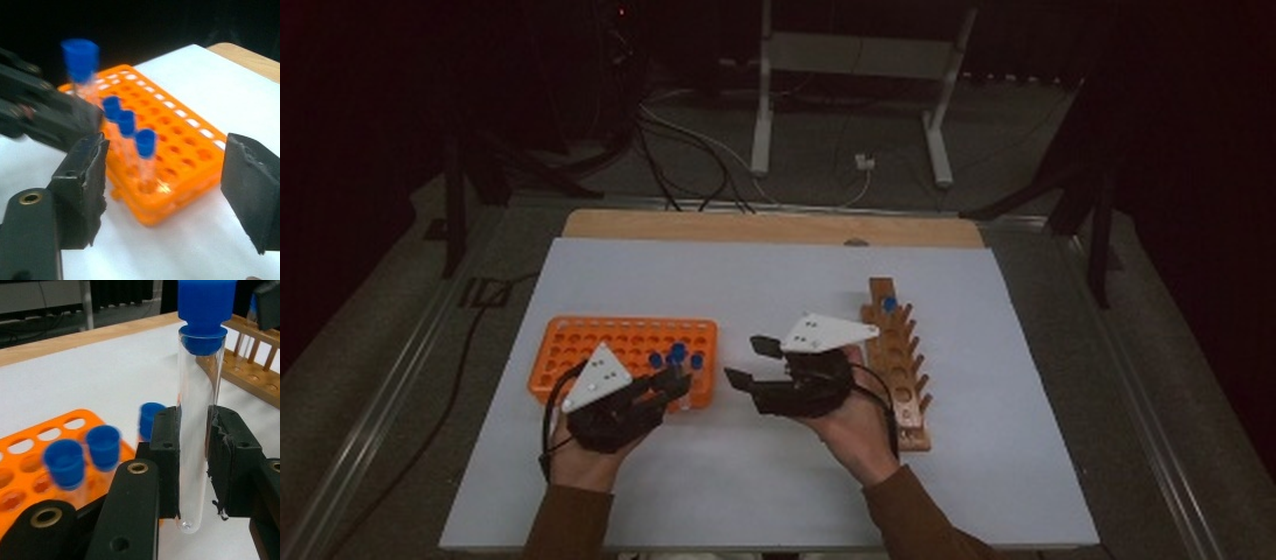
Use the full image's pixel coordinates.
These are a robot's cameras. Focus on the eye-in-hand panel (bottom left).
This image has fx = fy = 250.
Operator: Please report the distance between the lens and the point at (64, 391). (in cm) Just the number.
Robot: 34.6
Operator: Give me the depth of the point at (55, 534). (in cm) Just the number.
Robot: 5.5
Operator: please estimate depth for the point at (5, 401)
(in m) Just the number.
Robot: 0.326
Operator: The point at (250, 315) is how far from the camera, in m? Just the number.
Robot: 0.323
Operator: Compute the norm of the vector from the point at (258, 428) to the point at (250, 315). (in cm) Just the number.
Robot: 15.3
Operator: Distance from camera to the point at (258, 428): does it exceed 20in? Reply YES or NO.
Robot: NO
